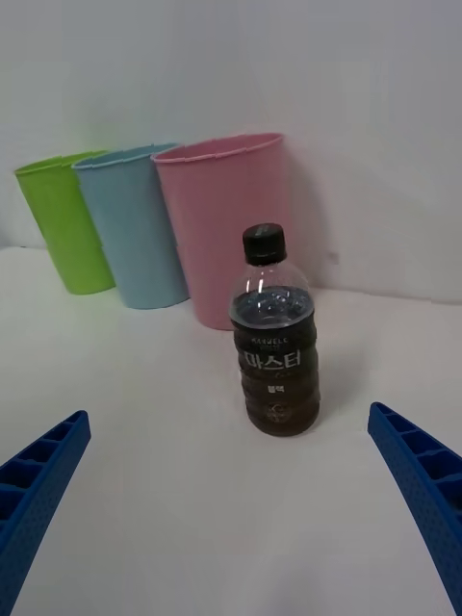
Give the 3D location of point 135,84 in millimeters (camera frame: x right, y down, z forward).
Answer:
(-143, -353, 583)

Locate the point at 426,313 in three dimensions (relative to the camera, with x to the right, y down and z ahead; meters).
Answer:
(0.249, 0.003, 0.468)

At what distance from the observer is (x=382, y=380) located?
14.90 inches

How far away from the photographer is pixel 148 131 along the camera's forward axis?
2.010ft

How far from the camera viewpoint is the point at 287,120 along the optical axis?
484 mm

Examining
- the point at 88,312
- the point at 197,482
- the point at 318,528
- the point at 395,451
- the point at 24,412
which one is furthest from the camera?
the point at 88,312

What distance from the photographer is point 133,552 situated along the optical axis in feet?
0.88

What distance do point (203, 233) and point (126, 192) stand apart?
13.8 cm

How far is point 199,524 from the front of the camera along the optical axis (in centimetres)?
27.8

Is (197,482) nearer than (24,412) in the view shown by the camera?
Yes

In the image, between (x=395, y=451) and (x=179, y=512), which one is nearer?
(x=395, y=451)

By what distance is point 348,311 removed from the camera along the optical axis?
19.70 inches

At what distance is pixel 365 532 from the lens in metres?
0.26

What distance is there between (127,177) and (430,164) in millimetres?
363

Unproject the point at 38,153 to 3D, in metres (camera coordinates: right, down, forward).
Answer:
(-0.402, -0.335, 0.797)

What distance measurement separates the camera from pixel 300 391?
31.1cm

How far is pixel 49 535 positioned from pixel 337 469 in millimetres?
230

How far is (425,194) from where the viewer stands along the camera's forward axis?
0.44m

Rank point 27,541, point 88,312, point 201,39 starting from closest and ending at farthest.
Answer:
point 27,541 < point 201,39 < point 88,312

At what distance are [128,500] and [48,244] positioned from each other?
495mm

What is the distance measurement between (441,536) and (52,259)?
701 mm

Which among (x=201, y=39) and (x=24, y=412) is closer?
(x=24, y=412)

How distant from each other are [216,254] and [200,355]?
0.406 ft
